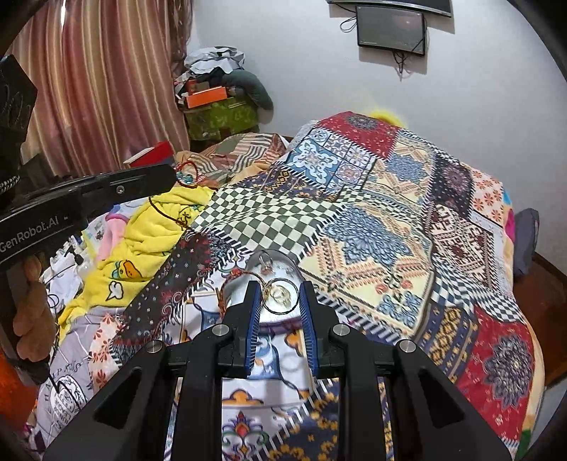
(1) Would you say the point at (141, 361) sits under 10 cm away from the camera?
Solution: yes
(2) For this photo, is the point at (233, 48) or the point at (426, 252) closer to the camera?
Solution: the point at (426, 252)
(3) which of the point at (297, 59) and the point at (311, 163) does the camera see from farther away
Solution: the point at (297, 59)
